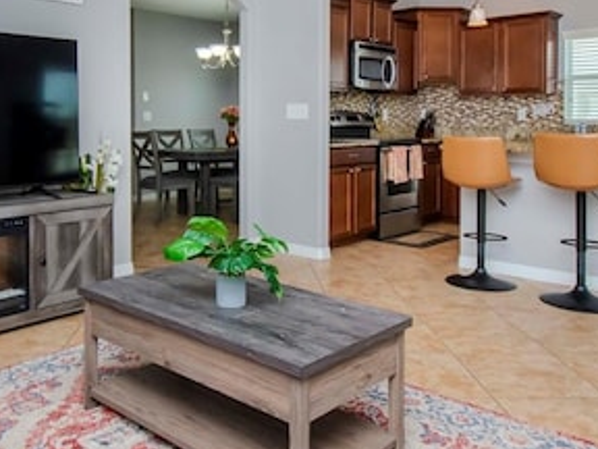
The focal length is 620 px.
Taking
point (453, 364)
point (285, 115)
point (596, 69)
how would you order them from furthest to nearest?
1. point (596, 69)
2. point (285, 115)
3. point (453, 364)

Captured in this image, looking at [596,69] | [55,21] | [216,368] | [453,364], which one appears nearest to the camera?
[216,368]

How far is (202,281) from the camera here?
99.6 inches

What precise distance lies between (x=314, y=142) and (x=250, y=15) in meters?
1.31

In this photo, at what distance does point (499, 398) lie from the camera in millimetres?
2800

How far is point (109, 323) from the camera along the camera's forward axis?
2.38 meters

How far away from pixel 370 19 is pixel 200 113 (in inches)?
156

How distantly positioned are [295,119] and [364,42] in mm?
1404

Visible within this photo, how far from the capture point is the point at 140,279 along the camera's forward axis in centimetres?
256

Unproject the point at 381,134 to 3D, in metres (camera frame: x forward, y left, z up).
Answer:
(6.96, -0.90, 1.04)

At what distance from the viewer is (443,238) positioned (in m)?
6.18

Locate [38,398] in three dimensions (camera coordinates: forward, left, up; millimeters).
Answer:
(2609, 1095, -714)

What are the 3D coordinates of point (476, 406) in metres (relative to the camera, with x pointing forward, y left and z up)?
(2.71, -0.71, -0.72)

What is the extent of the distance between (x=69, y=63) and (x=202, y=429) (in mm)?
2491

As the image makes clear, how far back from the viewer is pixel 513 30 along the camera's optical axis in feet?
21.7

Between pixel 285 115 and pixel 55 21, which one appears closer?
pixel 55 21

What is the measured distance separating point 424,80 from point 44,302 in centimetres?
505

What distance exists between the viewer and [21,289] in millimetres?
3459

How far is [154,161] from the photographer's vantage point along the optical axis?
717cm

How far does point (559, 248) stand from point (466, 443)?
102 inches

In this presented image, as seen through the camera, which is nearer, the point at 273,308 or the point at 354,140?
the point at 273,308

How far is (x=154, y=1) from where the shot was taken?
786 centimetres

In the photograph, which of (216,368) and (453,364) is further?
(453,364)
